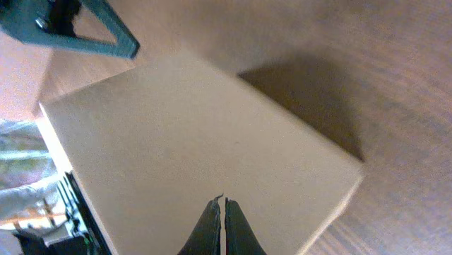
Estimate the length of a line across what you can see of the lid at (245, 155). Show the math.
Physical span ≈ 24.8 cm
Edges: (67, 155), (349, 155)
Apparent span = 349 - 67 = 282 px
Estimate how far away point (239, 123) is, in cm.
17.4
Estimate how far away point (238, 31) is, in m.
0.318
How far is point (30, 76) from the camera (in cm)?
70.0
